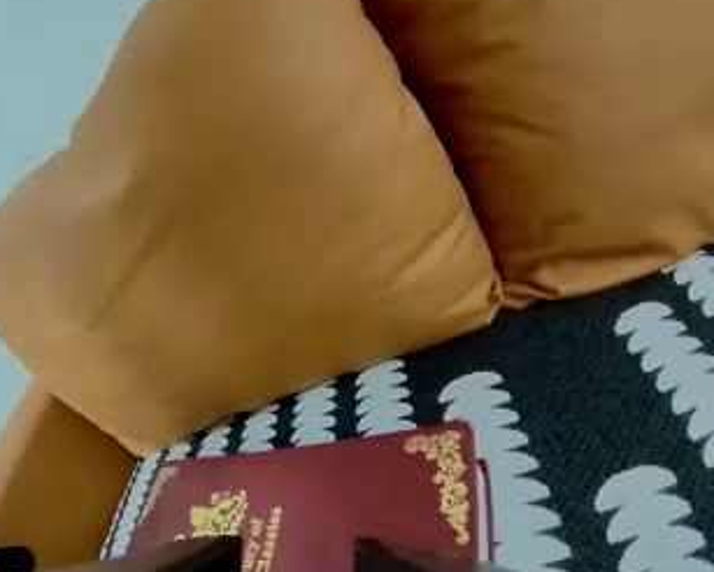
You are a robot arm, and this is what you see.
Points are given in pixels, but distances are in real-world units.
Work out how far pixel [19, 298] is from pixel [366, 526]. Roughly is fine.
0.34m

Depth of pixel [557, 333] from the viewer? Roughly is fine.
0.24m

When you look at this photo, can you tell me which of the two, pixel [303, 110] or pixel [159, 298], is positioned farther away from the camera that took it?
pixel [159, 298]

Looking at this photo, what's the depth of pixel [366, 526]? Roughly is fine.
0.14m

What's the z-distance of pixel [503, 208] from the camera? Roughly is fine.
0.26m

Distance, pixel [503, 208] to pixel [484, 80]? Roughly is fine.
0.09m

